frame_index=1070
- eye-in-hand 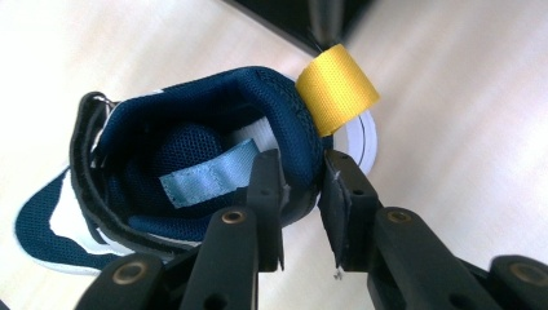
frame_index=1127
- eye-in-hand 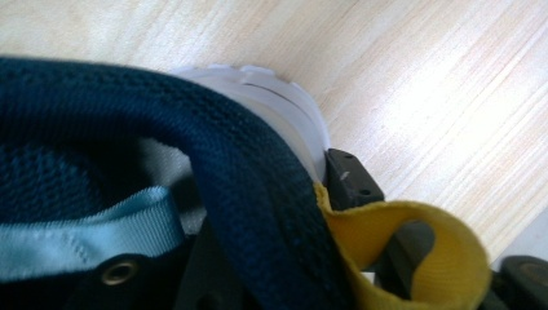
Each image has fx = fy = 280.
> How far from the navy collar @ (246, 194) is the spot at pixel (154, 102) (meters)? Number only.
0.033
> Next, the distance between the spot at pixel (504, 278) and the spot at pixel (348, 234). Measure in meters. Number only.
0.031
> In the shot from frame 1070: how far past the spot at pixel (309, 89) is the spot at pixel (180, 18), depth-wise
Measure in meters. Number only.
0.096
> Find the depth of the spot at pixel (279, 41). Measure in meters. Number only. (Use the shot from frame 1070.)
0.194
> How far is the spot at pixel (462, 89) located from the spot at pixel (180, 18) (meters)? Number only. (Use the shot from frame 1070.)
0.200
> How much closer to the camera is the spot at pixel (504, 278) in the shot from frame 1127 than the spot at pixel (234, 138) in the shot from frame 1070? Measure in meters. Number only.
0.108
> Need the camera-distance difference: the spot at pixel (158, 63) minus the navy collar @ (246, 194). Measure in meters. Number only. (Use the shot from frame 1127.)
0.054
